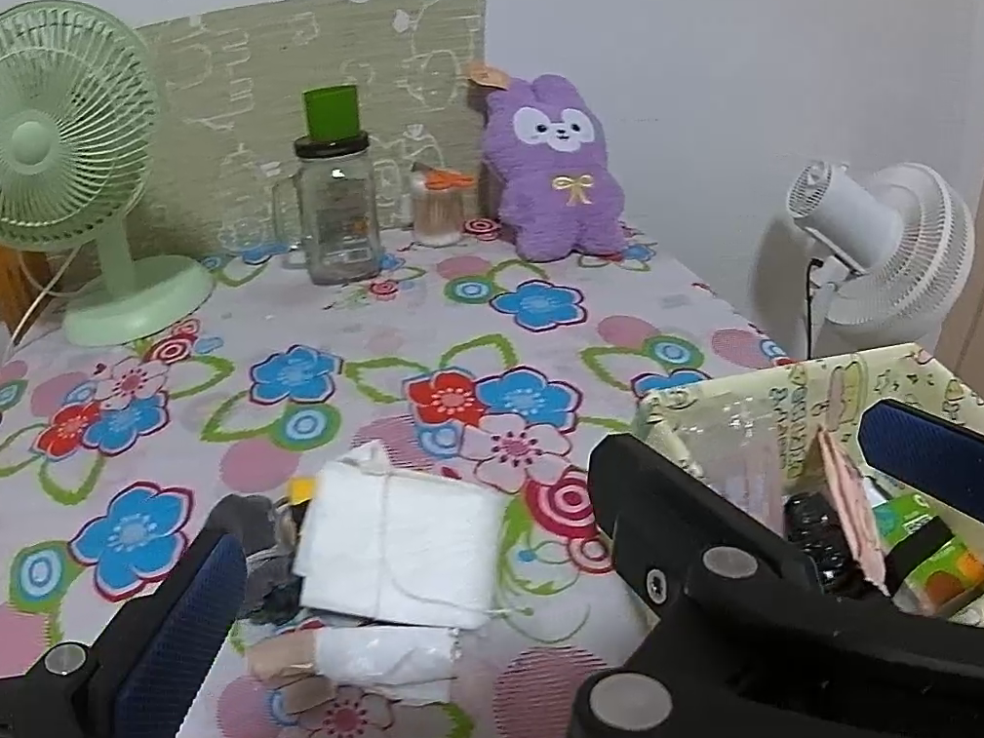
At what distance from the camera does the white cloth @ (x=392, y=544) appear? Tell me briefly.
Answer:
Roughly 10.2 inches from the viewpoint.
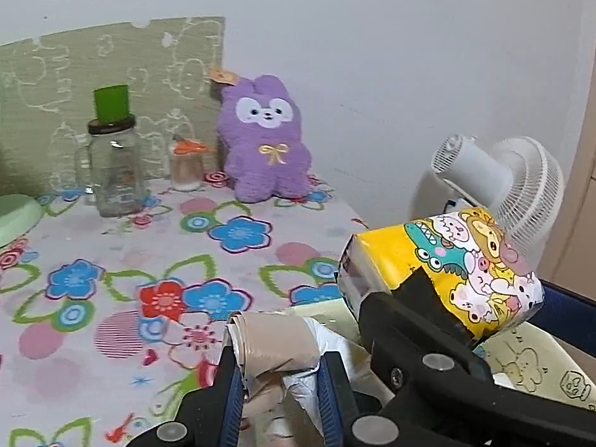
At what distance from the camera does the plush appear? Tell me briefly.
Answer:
Roughly 22.2 inches from the viewpoint.
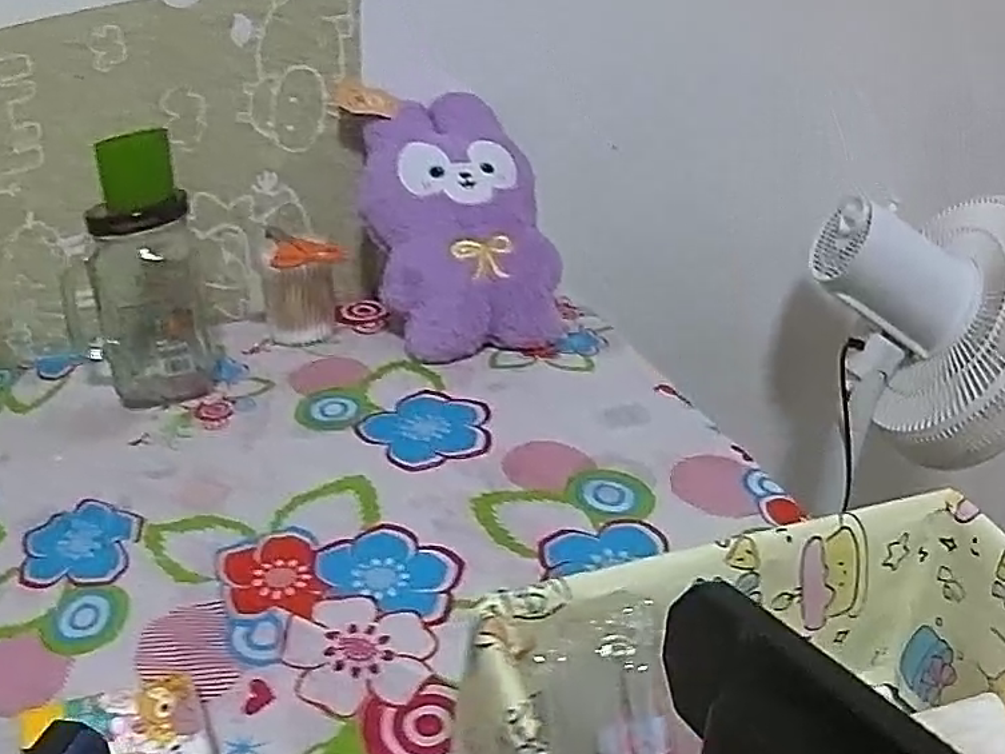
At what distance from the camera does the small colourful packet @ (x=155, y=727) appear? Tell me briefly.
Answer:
Roughly 11.4 inches from the viewpoint.
